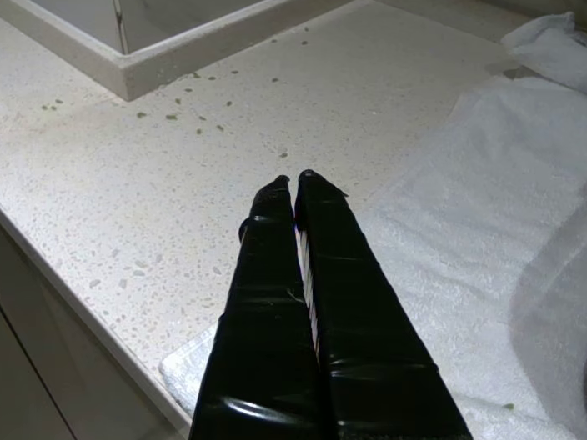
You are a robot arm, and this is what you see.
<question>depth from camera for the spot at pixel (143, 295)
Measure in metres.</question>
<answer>0.387 metres</answer>
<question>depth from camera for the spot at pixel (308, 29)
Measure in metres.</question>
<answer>0.704 metres</answer>
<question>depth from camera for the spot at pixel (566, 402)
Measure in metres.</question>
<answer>0.334 metres</answer>
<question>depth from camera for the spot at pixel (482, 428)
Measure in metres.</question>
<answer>0.320 metres</answer>
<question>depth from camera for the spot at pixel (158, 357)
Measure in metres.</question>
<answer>0.352 metres</answer>
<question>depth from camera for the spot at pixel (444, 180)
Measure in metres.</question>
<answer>0.480 metres</answer>
